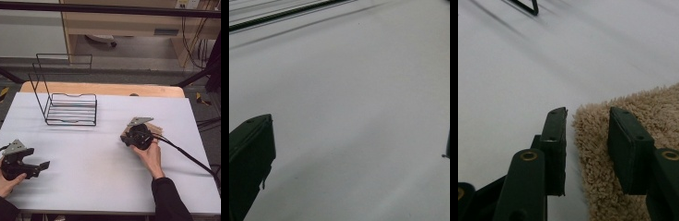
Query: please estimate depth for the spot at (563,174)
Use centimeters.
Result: Close to 8.0 centimetres.
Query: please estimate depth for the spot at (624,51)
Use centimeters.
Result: Close to 16.7 centimetres.
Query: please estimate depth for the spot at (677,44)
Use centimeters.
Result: Close to 17.0 centimetres.
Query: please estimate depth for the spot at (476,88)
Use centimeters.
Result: Close to 15.4 centimetres.
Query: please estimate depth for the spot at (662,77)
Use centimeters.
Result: Close to 15.4 centimetres.
